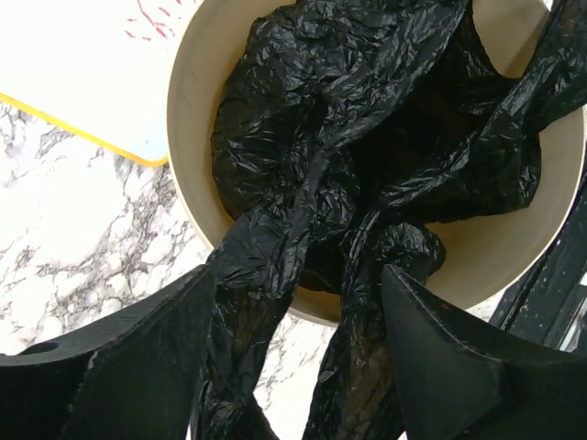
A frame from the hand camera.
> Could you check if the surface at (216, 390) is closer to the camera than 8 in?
Yep.
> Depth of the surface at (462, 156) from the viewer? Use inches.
7.7
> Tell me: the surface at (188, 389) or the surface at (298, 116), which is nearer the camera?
surface at (188, 389)
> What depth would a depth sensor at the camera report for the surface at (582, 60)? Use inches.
7.4
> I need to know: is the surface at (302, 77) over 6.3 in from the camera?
Yep.
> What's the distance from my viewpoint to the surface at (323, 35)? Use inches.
8.6
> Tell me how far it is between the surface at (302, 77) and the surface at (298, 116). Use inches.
0.8
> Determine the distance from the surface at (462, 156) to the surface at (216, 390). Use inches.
6.2
